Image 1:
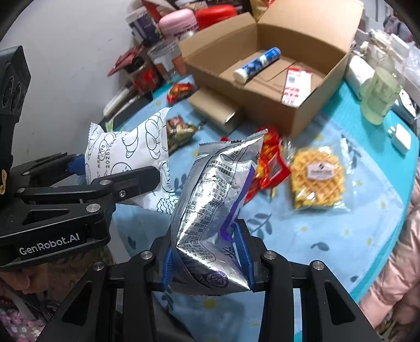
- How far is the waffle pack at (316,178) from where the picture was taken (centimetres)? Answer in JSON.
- {"value_cm": 17.7}
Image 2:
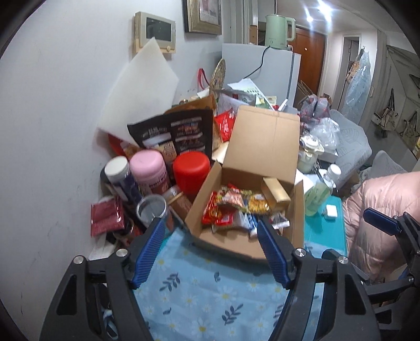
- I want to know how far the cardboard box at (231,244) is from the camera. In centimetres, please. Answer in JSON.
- {"value_cm": 41.3}
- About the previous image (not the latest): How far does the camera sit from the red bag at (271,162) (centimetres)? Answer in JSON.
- {"value_cm": 19.9}
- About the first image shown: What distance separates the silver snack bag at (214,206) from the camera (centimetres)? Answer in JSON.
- {"value_cm": 8.9}
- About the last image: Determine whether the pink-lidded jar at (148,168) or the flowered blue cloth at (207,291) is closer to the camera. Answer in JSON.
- {"value": "flowered blue cloth"}
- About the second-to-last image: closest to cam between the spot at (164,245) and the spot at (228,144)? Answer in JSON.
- {"value": "spot at (164,245)"}
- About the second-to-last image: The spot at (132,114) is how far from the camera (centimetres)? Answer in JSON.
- {"value_cm": 38.3}
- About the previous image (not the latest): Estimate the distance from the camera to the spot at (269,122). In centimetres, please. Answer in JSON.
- {"value_cm": 22.3}
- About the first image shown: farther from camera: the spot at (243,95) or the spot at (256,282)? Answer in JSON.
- {"value": "spot at (243,95)"}
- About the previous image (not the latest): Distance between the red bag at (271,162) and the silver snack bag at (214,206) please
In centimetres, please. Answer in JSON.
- {"value_cm": 13.6}
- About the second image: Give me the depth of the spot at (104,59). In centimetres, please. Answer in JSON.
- {"value_cm": 26.6}
